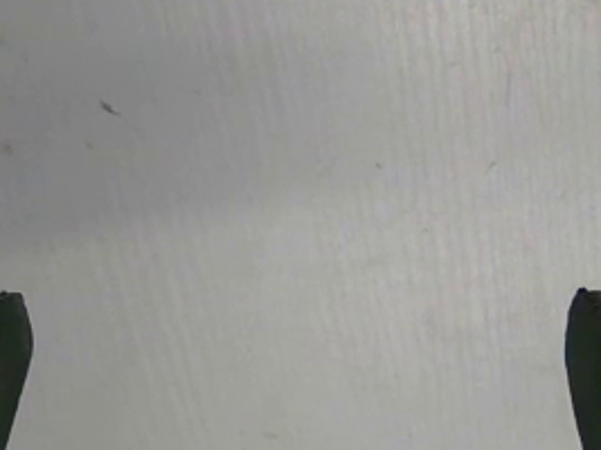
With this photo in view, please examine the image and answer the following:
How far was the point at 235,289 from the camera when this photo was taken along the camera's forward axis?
1.100 feet

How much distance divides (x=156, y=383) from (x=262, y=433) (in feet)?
0.14

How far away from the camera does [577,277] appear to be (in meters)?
0.34

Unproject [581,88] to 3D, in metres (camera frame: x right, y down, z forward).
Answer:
(0.092, -0.045, 0.319)

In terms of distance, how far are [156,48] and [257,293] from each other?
9.0 cm

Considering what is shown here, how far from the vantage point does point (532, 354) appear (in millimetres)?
349

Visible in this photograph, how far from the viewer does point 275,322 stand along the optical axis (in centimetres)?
34.0

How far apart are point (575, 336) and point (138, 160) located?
0.20 m

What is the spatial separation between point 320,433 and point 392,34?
144mm

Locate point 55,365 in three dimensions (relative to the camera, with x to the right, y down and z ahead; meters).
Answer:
(-0.085, 0.049, 0.341)

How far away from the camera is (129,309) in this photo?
33.6cm

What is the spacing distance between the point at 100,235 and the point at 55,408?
67 millimetres

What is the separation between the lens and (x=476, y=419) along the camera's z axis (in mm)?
356

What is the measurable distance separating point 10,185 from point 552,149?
0.588ft

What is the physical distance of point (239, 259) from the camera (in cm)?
33.2

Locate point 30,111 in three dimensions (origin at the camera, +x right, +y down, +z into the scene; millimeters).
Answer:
(-86, -36, 312)

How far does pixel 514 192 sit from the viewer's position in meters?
0.33

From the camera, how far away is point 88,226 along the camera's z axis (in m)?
0.33
